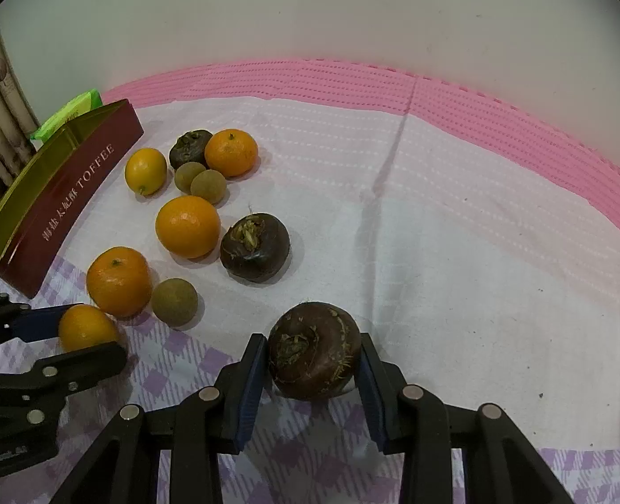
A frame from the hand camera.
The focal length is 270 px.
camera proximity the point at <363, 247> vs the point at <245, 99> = point at <363, 247>
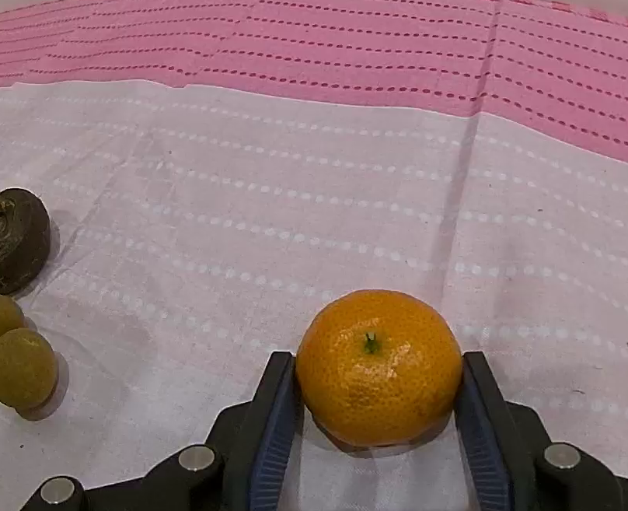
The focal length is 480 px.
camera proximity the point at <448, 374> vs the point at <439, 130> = point at <448, 374>
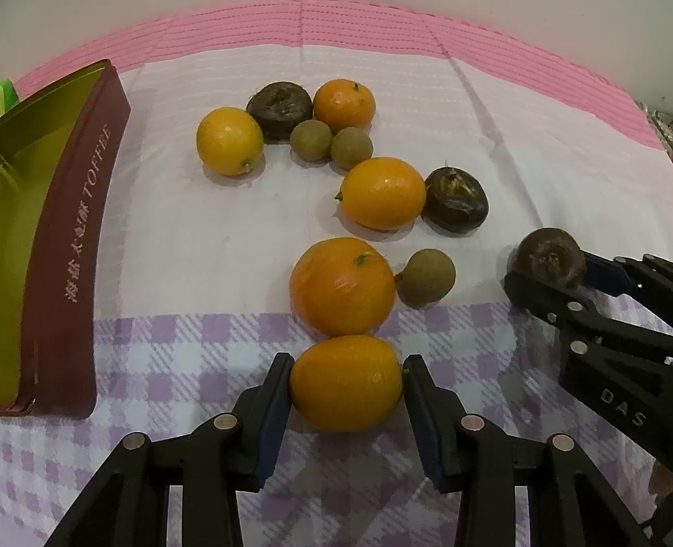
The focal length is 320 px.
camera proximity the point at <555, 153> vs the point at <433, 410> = point at <433, 410>
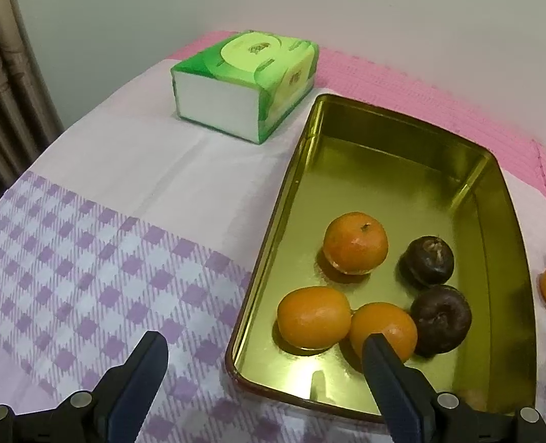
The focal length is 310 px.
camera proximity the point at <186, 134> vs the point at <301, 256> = point at <301, 256>
